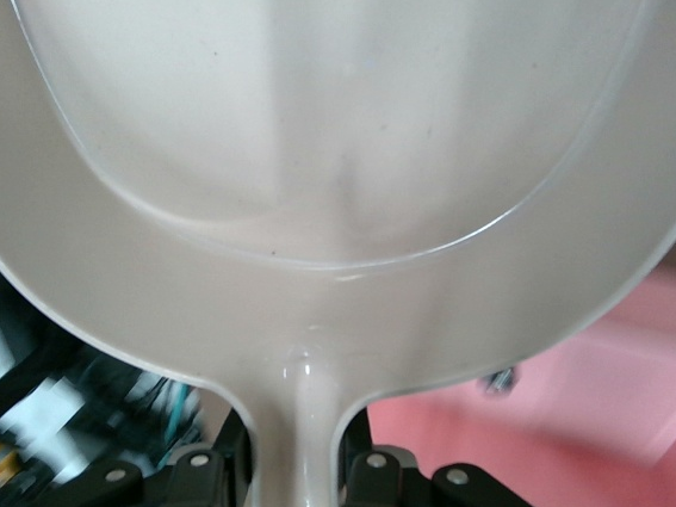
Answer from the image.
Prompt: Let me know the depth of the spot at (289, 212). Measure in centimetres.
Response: About 17.4 cm.

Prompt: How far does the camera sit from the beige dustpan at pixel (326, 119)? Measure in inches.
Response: About 6.4 in.

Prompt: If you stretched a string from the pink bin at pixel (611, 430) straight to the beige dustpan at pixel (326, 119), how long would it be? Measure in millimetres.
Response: About 451 mm.

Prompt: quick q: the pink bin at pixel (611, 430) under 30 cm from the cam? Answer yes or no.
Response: No.

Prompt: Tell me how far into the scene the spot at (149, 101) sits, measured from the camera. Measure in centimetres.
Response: About 16.1 cm.

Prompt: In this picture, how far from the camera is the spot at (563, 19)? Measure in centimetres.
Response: About 14.3 cm.

